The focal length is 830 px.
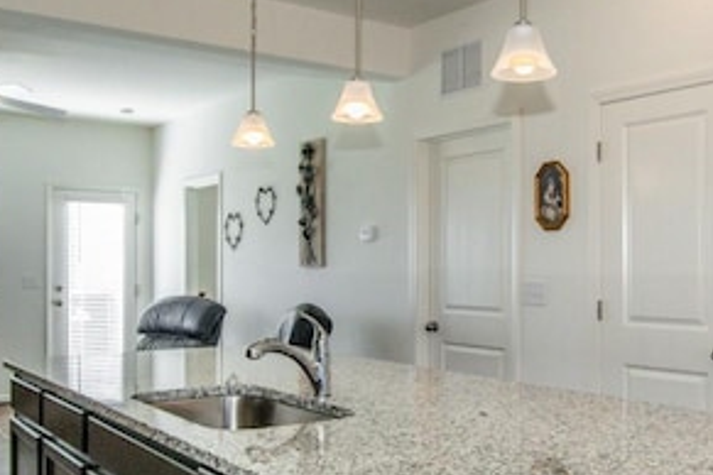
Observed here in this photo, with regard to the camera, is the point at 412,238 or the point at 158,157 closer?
the point at 412,238

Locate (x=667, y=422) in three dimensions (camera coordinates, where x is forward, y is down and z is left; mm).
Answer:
(1860, 432, -728)

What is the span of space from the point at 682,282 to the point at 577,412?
66.1 inches

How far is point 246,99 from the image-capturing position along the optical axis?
6.98 meters

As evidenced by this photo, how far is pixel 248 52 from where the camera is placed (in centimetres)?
455

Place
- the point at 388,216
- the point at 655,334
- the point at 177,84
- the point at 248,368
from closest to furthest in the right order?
1. the point at 248,368
2. the point at 655,334
3. the point at 388,216
4. the point at 177,84

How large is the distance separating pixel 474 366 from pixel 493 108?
1404mm

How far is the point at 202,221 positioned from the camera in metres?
8.01

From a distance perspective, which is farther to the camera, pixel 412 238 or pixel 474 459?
pixel 412 238

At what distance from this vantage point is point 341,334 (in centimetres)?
556

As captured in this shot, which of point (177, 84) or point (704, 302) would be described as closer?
point (704, 302)

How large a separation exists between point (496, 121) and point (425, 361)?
4.75ft

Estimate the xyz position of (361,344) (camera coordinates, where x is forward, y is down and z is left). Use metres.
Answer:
(5.36, 0.70, -0.04)

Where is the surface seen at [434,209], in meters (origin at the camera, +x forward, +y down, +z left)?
(4.94, -0.16, -0.48)

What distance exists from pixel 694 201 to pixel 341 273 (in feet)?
8.95

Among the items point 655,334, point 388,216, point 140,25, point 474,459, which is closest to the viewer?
point 474,459

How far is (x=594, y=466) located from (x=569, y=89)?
286 cm

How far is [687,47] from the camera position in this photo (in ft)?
11.4

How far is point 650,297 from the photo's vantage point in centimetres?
357

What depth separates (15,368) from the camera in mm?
3152

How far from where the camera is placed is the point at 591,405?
212 centimetres

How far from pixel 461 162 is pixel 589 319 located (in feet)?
4.30

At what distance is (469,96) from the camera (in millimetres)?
4602
